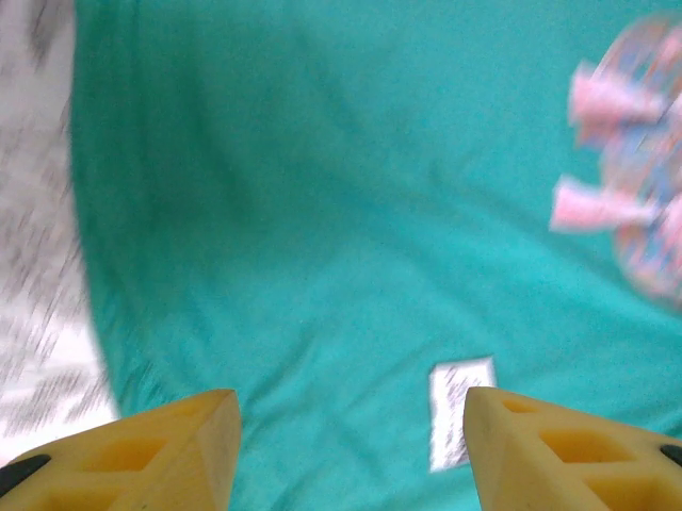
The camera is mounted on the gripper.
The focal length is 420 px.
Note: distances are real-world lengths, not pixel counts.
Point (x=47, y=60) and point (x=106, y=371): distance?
Looks like 10.4cm.
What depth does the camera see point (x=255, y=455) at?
15.9cm, roughly.
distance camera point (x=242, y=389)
Maybe 15.7cm.
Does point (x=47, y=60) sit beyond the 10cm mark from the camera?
Yes
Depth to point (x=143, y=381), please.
It's roughly 14.6cm from the lens.
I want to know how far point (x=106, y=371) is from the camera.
Its depth is about 14.2cm.
